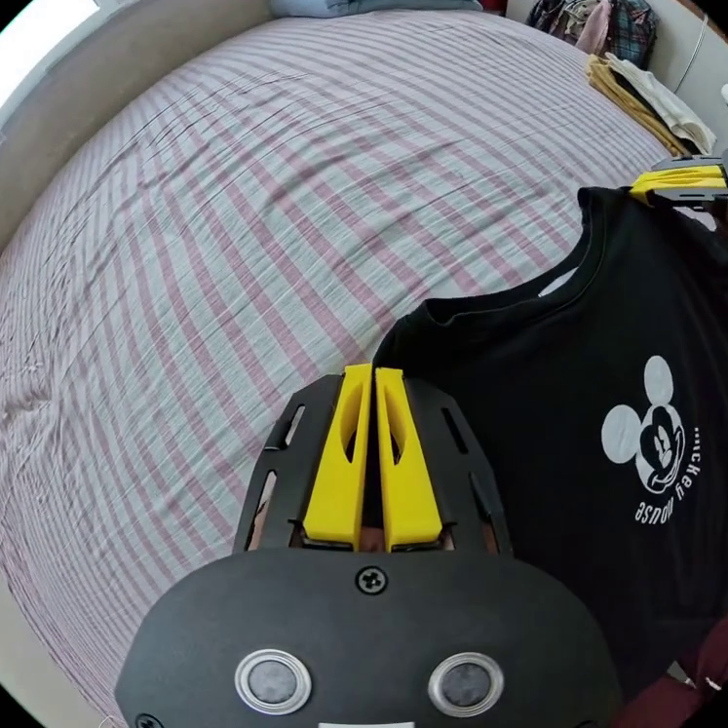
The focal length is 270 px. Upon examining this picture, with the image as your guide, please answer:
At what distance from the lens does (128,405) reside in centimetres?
24.1

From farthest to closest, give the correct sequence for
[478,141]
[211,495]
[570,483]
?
[478,141] > [211,495] > [570,483]

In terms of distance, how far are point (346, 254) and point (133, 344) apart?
264mm

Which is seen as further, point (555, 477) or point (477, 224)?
point (477, 224)

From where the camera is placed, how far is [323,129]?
278 millimetres

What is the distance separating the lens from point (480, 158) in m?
0.25

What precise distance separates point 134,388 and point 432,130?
0.47m

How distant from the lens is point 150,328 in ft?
0.83

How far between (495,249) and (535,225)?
0.06 metres

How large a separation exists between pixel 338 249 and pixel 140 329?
0.24 metres

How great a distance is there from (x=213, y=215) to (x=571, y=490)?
470mm

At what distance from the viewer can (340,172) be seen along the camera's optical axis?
26.1 cm

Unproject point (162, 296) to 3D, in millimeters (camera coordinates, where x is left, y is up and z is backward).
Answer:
(230, 77, -259)

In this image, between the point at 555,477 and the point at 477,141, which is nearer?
the point at 555,477

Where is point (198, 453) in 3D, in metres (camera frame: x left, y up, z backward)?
(0.157, -0.084, -0.225)

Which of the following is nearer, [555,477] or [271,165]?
[555,477]

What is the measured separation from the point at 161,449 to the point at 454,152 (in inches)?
18.02

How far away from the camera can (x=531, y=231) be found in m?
0.23

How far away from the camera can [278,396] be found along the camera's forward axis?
0.753 ft

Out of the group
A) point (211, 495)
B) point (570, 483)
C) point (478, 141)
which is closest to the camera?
point (570, 483)

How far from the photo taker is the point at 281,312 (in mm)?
242

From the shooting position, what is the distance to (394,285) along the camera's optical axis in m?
0.23

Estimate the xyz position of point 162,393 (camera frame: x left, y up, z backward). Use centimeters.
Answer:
(20.8, -2.9, -23.8)
